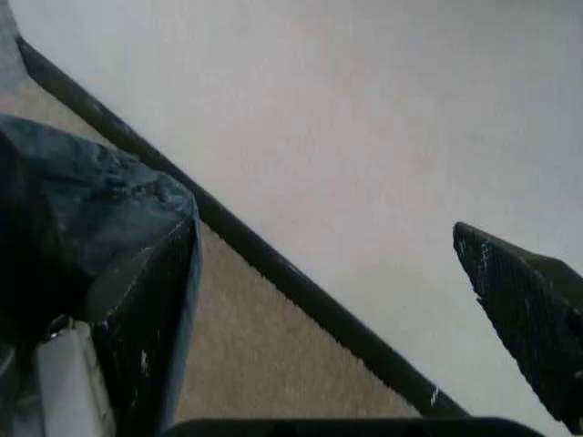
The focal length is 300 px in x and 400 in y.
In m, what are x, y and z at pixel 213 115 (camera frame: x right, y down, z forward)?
(-0.089, -0.092, 0.349)

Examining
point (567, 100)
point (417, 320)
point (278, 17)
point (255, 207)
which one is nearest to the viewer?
point (567, 100)

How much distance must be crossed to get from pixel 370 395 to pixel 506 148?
29.6 cm

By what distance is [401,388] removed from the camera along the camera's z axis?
1.259 feet

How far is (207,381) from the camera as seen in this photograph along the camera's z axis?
0.370 metres

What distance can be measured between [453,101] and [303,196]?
164 mm

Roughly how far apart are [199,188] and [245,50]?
0.204m

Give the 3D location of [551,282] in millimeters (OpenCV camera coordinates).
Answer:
(70, 13, 77)

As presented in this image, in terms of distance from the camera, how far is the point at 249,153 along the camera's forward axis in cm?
34.5

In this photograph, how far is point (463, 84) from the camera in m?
0.191

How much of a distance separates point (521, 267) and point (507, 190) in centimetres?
14.8

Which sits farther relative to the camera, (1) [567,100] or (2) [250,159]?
(2) [250,159]

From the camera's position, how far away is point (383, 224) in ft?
0.920

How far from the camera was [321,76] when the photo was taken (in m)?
0.249

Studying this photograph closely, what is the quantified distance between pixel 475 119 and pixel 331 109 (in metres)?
0.109

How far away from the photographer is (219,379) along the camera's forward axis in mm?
374

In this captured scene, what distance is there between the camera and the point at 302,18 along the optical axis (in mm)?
234

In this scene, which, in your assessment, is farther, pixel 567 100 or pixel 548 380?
pixel 567 100

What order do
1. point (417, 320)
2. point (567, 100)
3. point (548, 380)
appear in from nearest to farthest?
point (548, 380)
point (567, 100)
point (417, 320)

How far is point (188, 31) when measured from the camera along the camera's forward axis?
0.311 metres

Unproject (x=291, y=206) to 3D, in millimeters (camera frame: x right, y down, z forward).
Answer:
(3, -12, 345)

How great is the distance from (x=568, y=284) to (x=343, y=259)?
259mm
